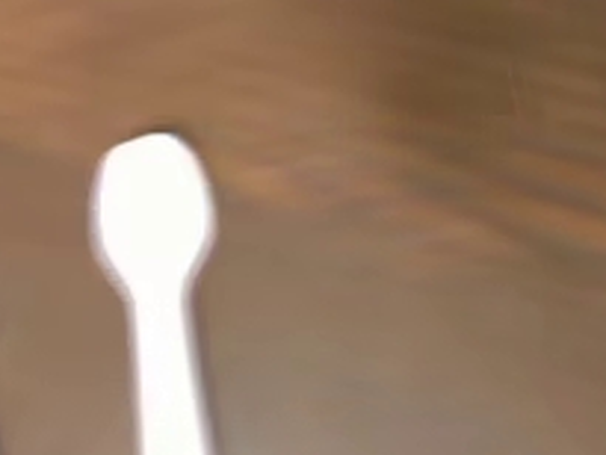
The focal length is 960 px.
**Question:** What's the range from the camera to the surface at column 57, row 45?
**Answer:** around 36.9cm

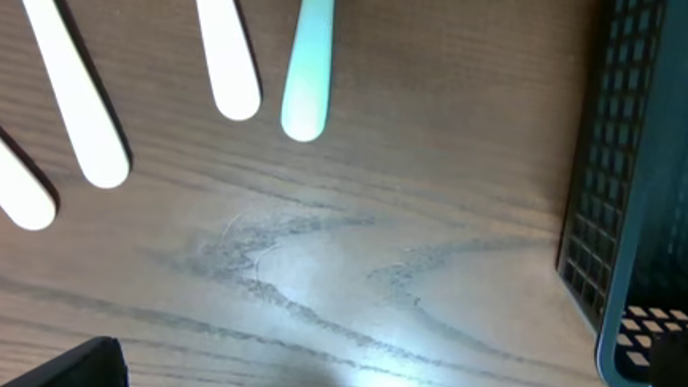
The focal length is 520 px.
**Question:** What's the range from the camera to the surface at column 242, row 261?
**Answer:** around 28.4cm

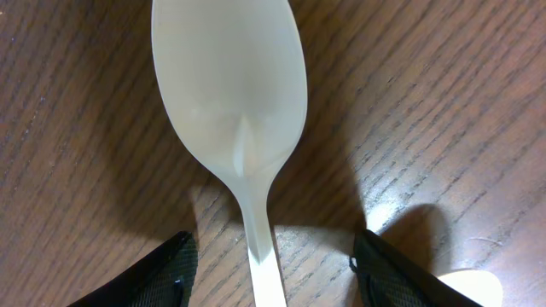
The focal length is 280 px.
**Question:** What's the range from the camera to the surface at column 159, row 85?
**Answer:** around 7.9cm

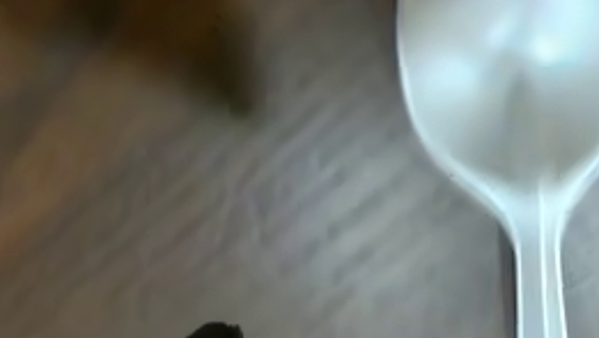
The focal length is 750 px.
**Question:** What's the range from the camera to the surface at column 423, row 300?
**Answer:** around 13.7cm

